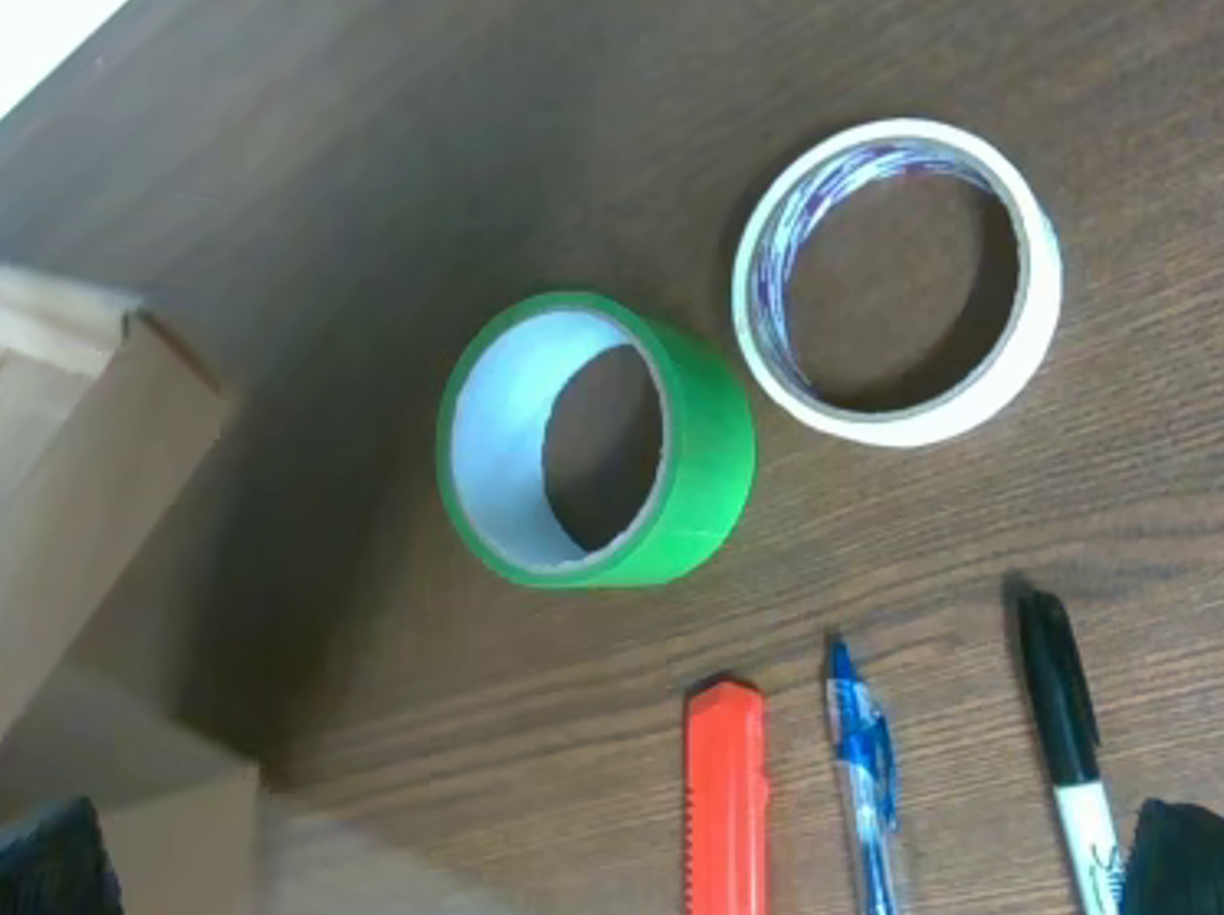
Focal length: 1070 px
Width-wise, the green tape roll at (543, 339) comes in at 9.9cm.
